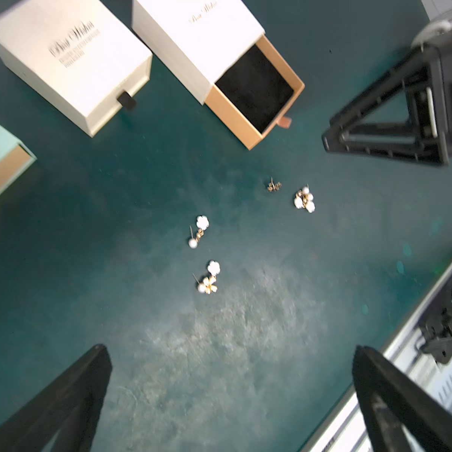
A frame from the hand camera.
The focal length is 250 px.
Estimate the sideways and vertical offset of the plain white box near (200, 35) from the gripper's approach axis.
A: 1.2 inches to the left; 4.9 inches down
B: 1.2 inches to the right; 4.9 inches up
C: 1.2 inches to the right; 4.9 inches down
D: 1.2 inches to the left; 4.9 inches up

D

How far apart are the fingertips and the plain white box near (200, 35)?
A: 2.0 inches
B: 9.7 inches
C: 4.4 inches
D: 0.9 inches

B

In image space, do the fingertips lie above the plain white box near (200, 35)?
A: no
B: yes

A

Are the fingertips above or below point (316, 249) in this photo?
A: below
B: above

A

